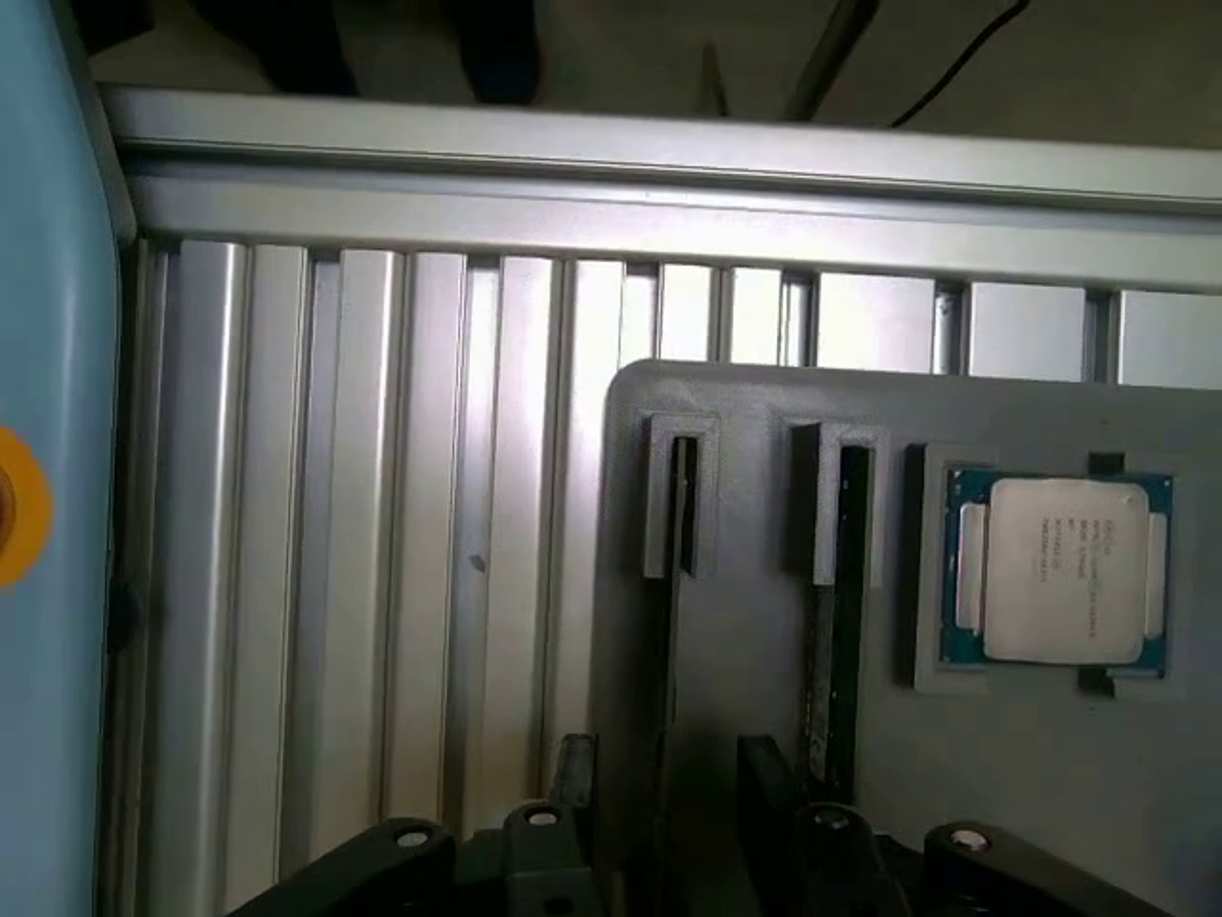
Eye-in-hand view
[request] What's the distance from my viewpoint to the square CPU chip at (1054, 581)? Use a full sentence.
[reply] The square CPU chip at (1054, 581) appears at a camera distance of 17.0cm.
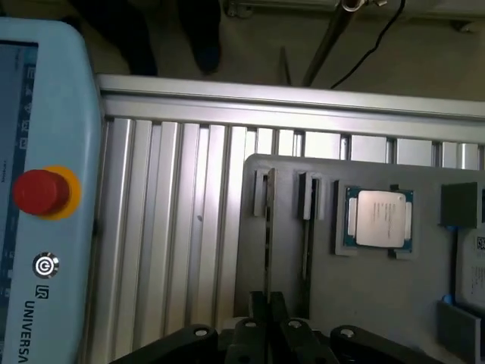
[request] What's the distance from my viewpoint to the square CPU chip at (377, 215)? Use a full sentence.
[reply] The square CPU chip at (377, 215) appears at a camera distance of 22.4cm.
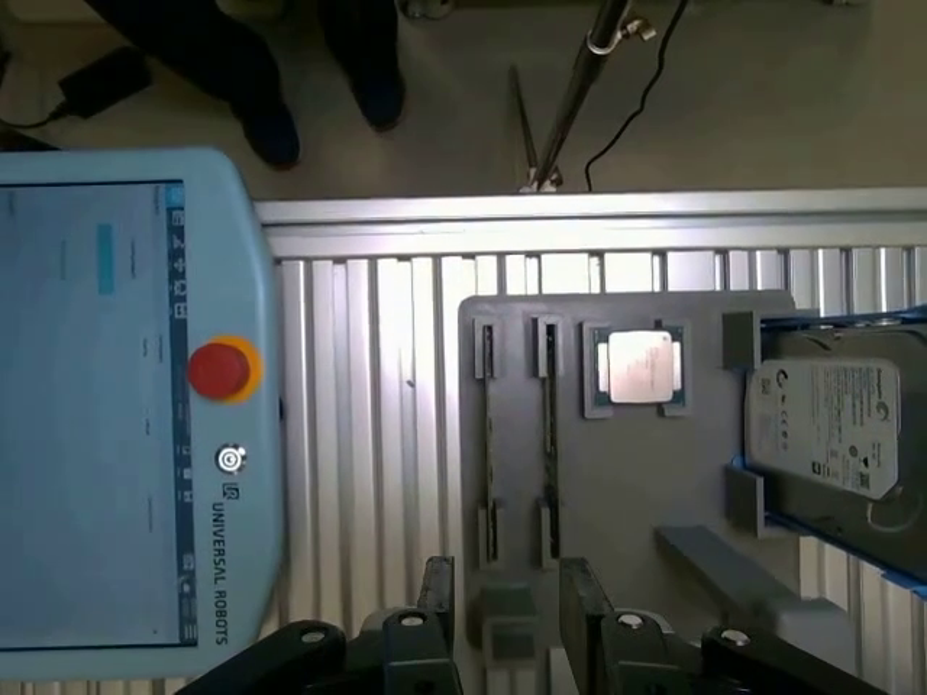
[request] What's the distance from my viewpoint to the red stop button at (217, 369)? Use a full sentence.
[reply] The red stop button at (217, 369) appears at a camera distance of 29.2cm.
